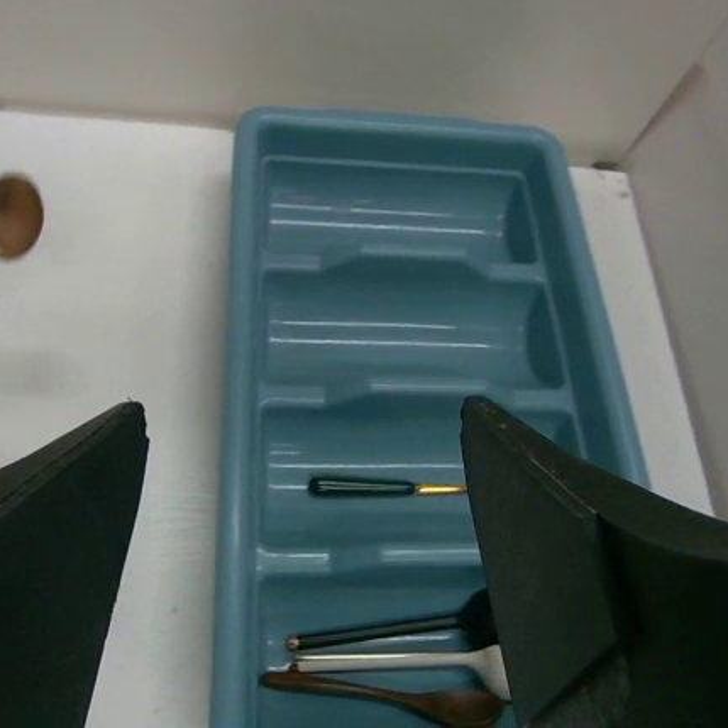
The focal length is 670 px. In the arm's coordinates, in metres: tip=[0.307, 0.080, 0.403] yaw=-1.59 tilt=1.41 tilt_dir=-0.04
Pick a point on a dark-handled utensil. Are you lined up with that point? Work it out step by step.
Dark-handled utensil: at (383, 490)
Spot straight below the gripper: (261, 620)
Error right in the picture ~ 0.091 m
Error up in the picture ~ 0.096 m
Picture right, in the arm's axes = (cos(yaw), sin(yaw)) = (cos(-1.59), sin(-1.59)) = (-0.019, -1.000)
Picture up, in the arm's axes = (-sin(yaw), cos(yaw)) = (1.000, -0.019)
Move = error right * picture right + error up * picture up = 0.091 * (-0.019, -1.000) + 0.096 * (1.000, -0.019) = (0.094, -0.093) m
Target = tip + move = (0.307, 0.080) + (0.094, -0.093) = (0.401, -0.013) m
Length of the move = sqrt(0.094**2 + (-0.093)**2) = 0.132 m
Lined up (within 0.02 m)? 0.132 >= 0.02, so no
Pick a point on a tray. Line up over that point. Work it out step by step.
Tray: at (244, 424)
Spot straight below the gripper: (261, 620)
Error right in the picture ~ -0.017 m
Error up in the picture ~ 0.115 m
Picture right, in the arm's axes = (cos(yaw), sin(yaw)) = (cos(-1.59), sin(-1.59)) = (-0.019, -1.000)
Picture up, in the arm's axes = (-sin(yaw), cos(yaw)) = (1.000, -0.019)
Move = error right * picture right + error up * picture up = -0.017 * (-0.019, -1.000) + 0.115 * (1.000, -0.019) = (0.115, 0.015) m
Target = tip + move = (0.307, 0.080) + (0.115, 0.015) = (0.422, 0.095) m
Length of the move = sqrt(0.115**2 + 0.015**2) = 0.116 m
Lined up to begin with (within 0.02 m)? 0.116 >= 0.02, so no
